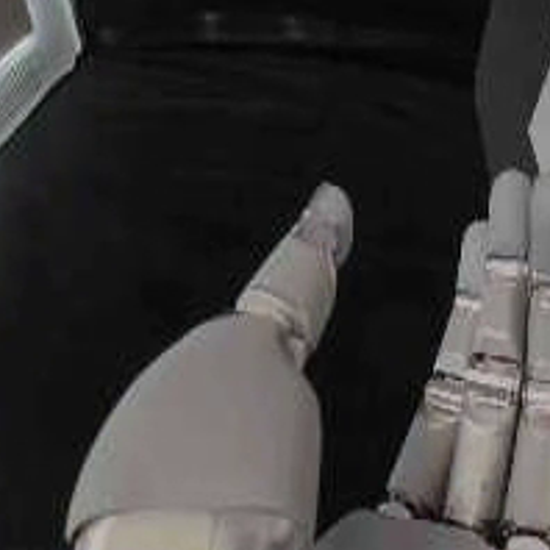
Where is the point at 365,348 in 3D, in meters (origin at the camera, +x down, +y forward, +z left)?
(0.119, 0.742, -0.181)

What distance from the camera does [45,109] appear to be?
1.51 metres

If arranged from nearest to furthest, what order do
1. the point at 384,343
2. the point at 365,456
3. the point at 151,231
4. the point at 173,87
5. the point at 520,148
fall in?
the point at 520,148 → the point at 365,456 → the point at 384,343 → the point at 151,231 → the point at 173,87

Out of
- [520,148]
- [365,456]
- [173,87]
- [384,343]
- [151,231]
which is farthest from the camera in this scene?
[173,87]

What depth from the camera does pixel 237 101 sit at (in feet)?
4.26

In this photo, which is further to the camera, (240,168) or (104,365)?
(240,168)

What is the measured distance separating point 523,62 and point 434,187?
2.032ft

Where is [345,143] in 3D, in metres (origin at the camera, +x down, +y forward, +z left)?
(-0.322, 1.104, -0.206)

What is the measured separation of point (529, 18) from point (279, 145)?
0.84 m

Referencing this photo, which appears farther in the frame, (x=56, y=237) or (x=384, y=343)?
(x=56, y=237)

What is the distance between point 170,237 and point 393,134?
0.70 m

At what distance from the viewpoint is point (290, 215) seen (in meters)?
0.95

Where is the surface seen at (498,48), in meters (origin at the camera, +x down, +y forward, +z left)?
(-0.281, 0.459, -0.318)

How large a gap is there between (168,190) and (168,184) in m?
0.02

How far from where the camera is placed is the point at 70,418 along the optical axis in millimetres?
744

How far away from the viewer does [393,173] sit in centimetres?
101.3

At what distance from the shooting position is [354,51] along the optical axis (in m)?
1.32

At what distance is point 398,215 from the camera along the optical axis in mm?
926

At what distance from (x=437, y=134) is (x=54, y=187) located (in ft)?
4.15

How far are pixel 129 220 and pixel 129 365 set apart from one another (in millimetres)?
379

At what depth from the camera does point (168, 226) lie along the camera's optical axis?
1009mm

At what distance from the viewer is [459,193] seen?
945 millimetres
